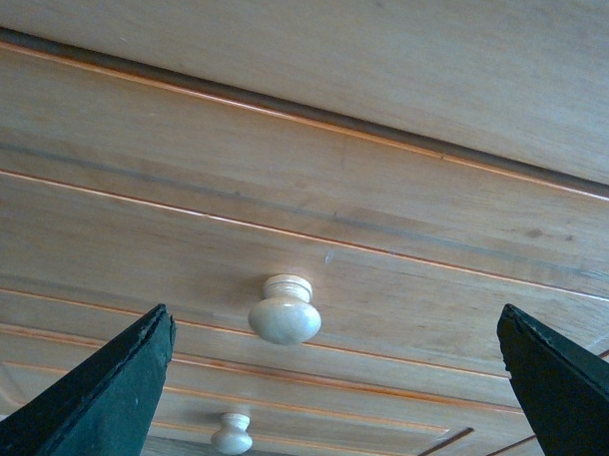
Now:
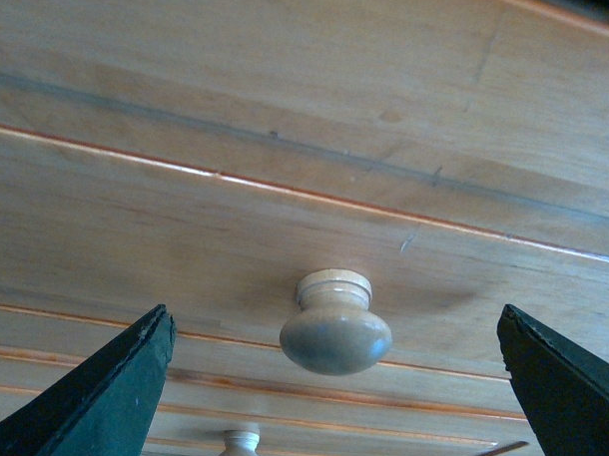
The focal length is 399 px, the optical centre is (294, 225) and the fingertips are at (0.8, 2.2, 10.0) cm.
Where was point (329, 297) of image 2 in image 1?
[280, 292]
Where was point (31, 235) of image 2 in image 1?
[91, 251]
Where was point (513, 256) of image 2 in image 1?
[400, 267]
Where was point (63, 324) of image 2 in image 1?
[103, 314]
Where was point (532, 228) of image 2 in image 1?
[406, 248]
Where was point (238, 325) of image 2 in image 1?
[225, 315]
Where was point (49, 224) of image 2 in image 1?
[104, 243]
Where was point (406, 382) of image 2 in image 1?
[357, 366]
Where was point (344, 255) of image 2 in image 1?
[290, 265]
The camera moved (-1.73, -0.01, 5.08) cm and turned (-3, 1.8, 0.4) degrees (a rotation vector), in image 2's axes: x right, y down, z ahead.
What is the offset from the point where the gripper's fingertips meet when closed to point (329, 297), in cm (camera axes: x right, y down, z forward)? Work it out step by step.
In image 1: (280, 292)
Lens distortion: small
Without the rotation = (280, 292) rotated by (3, -1.8, -0.4) degrees = (268, 271)
Parallax in x = 268 − 329 = -61 px
Pixels from centre = 268 − 294 = -26 px
Depth = (focal length × move right − pixels from centre × move ahead) ÷ parallax = (399 × (-1.73) − (-26) × 5.08) ÷ (-61) = (-690.27 − (-132.08)) ÷ (-61) = -558.19 ÷ (-61) = 9.2 cm
Right of the camera = (x − centre x) × depth ÷ focal length = (329 − 294) × 9.2 ÷ 399 = 0.8 cm
Down from the camera = (y − centre y) × depth ÷ focal length = (297 − 225) × 9.2 ÷ 399 = 1.7 cm
From the fingertips = (right, down, depth) − fingertips = (0.8, 1.7, 9.2) − (0.8, 2.2, 10.0) = (0.0, -0.5, -0.8) cm
Between the fingers? yes
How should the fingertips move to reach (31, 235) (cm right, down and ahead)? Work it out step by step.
In image 1: (91, 251)
Lens distortion: small
Without the rotation = (91, 251) rotated by (3, -1.8, -0.4) degrees = (76, 232)
Parallax in x = 76 − 31 = 45 px
Pixels from centre = 76 − 294 = -218 px
Depth = (focal length × move right − pixels from centre × move ahead) ÷ parallax = (399 × (-1.73) − (-218) × 5.08) ÷ 45 = (-690.27 − (-1107.44)) ÷ 45 = 417.17 ÷ 45 = 9.3 cm
Right of the camera = (x − centre x) × depth ÷ focal length = (31 − 294) × 9.3 ÷ 399 = -6.1 cm
Down from the camera = (y − centre y) × depth ÷ focal length = (235 − 225) × 9.3 ÷ 399 = 0.2 cm
From the fingertips = (right, down, depth) − fingertips = (-6.1, 0.2, 9.3) − (0.8, 2.2, 10.0) = (-6.9, -2.0, -0.7) cm
Between the fingers? no
